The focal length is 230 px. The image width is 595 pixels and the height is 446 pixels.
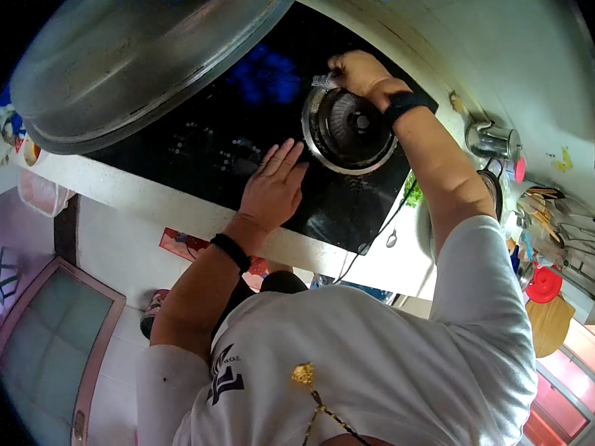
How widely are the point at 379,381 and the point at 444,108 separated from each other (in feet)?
1.978

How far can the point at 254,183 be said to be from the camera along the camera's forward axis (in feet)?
1.196

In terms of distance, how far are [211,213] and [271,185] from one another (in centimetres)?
13.0

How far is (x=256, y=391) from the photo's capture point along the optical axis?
0.479ft

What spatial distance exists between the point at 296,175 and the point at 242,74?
0.208 m

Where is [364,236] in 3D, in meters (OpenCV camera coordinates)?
(0.151, 0.031, 0.502)

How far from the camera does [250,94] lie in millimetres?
341

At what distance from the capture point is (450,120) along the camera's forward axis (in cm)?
46.1

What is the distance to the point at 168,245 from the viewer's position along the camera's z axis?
112.8cm

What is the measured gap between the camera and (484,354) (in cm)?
10.9

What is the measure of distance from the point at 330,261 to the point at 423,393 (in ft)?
1.304

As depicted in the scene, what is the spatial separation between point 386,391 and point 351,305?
0.113 metres

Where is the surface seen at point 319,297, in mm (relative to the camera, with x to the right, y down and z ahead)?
(26, 89, 262)

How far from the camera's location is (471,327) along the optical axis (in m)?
0.136

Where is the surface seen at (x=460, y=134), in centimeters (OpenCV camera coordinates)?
(44.5, -26.0, 48.5)

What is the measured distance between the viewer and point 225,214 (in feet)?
1.320

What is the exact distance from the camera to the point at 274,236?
456 millimetres
